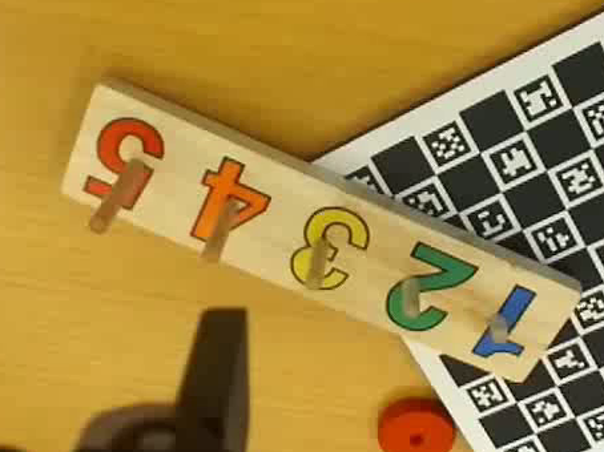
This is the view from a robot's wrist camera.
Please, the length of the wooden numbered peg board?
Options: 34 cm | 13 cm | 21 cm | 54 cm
21 cm

